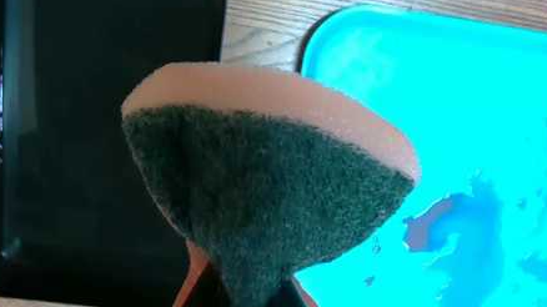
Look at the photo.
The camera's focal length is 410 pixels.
Prompt: I'd like the distance from the camera to the black tray seen at (93, 94). Answer in a sentence.
Response: From where the picture was taken, the black tray seen at (93, 94) is about 32.4 cm away.

Prompt: The point at (84, 117) further away than the point at (237, 190)?
Response: yes

Prompt: How far from the camera would you say the point at (201, 124) is? Answer in a sentence.
Response: Judging by eye, the point at (201, 124) is 6.8 cm from the camera.

Prompt: Work out how far the point at (377, 241) is from the camera's viewpoint. Answer in a sentence.
Response: The camera depth at the point at (377, 241) is 36.5 cm.

